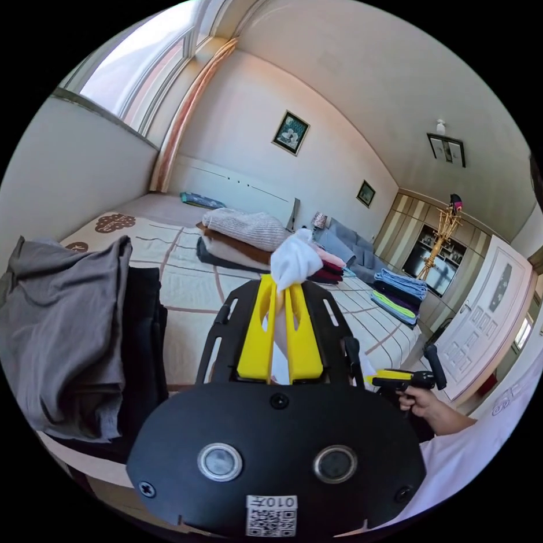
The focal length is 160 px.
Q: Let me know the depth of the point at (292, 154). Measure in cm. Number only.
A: 223
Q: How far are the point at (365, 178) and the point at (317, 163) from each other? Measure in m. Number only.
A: 1.45
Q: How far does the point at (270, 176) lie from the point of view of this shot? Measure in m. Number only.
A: 2.29
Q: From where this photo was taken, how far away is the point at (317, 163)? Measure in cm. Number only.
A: 245
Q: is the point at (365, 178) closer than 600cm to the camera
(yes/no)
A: Yes
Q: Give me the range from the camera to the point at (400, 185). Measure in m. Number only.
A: 3.47
